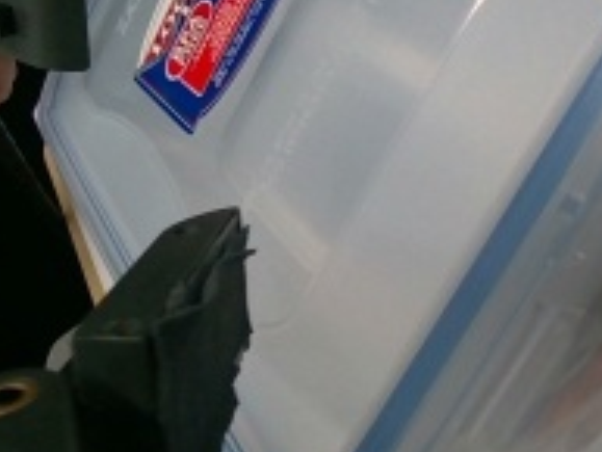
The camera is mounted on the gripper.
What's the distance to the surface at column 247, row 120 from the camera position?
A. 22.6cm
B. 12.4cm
B. 12.4cm
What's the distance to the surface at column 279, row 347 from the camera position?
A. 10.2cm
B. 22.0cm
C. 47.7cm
A. 10.2cm
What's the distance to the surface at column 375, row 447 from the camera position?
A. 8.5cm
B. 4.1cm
A. 8.5cm
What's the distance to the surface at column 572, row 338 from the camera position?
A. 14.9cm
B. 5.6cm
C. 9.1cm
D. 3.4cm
C. 9.1cm
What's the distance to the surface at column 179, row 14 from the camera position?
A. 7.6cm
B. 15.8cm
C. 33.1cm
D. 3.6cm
B. 15.8cm
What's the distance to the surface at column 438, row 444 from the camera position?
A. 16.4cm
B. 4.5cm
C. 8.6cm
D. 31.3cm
C. 8.6cm
